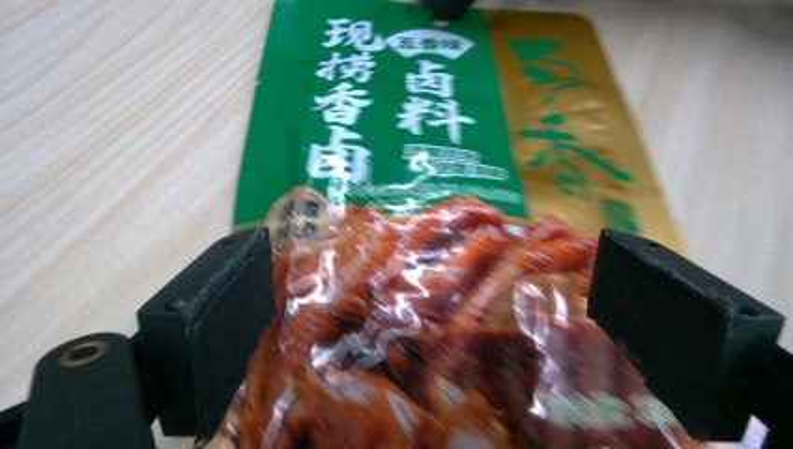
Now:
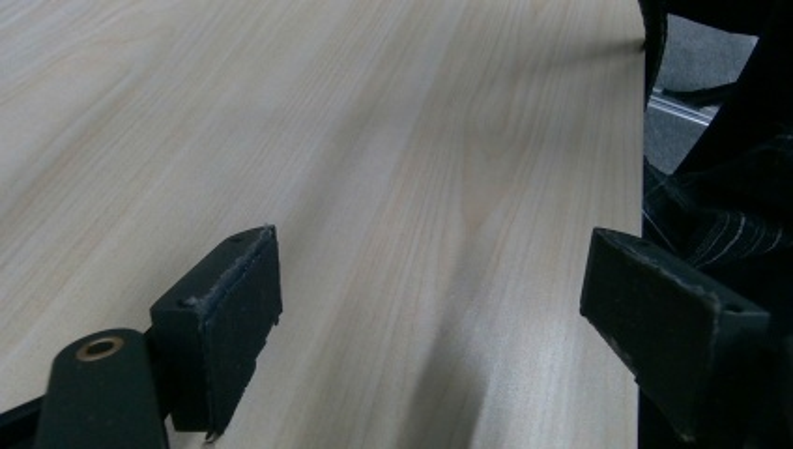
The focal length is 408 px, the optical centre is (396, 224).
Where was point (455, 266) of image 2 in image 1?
out of view
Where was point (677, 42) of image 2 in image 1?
out of view
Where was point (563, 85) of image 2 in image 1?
out of view
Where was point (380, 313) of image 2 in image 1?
out of view
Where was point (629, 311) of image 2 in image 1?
on the gripper
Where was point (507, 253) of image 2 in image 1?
out of view
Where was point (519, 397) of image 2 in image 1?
out of view
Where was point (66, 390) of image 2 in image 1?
on the gripper
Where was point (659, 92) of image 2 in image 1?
out of view
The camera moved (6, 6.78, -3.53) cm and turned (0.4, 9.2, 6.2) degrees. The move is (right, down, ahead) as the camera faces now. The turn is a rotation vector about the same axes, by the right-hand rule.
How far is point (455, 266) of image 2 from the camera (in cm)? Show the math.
Same point in image 1: out of view, so can't triangulate
Depth by eye ≈ 15.1 cm
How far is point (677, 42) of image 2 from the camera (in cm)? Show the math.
Same point in image 1: out of view, so can't triangulate
Depth by eye ≈ 140.5 cm
